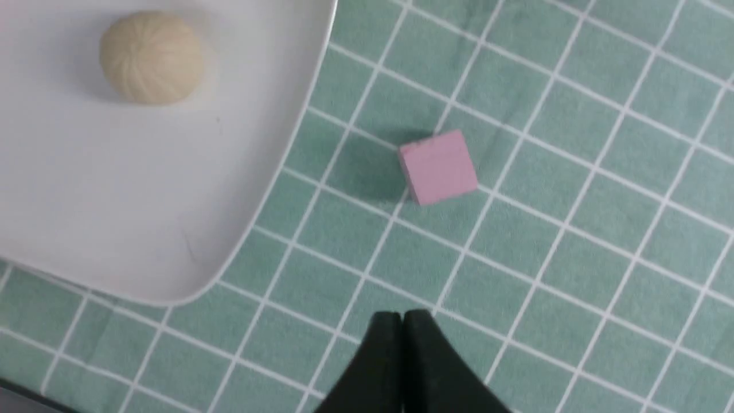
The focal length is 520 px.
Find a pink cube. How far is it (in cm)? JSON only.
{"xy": [434, 158], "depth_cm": 28.5}
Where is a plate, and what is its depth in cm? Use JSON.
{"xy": [136, 182], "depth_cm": 31.1}
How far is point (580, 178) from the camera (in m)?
0.326
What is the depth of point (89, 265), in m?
0.306
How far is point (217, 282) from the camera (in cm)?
32.5
